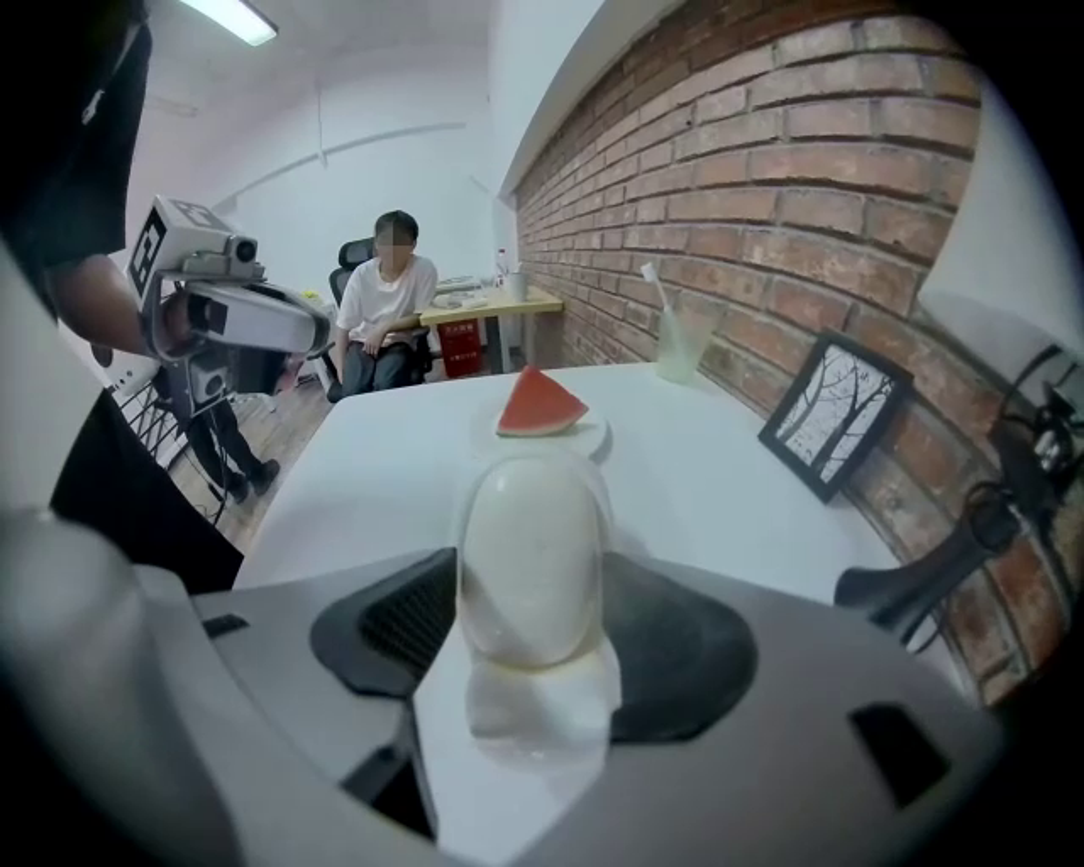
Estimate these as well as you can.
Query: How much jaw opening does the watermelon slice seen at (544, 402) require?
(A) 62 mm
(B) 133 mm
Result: (A)
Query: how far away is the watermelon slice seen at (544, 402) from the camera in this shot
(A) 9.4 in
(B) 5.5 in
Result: (A)
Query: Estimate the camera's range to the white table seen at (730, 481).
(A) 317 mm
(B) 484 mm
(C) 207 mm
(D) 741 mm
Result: (C)
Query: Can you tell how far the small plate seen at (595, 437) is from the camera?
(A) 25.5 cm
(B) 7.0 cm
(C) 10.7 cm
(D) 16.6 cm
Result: (A)
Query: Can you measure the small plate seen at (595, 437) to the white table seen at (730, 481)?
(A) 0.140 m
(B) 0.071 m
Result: (A)
